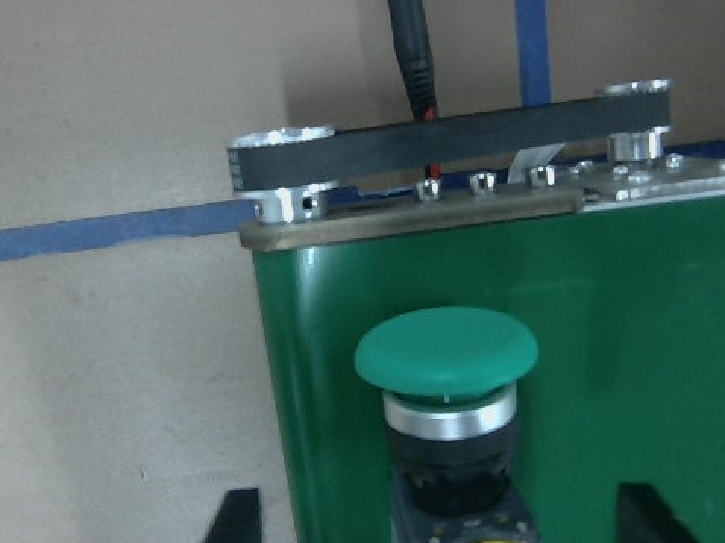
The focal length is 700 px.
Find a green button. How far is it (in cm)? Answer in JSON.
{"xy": [452, 349], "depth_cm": 16.0}
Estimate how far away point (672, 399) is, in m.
0.185
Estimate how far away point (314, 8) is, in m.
0.219
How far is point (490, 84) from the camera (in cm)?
22.9
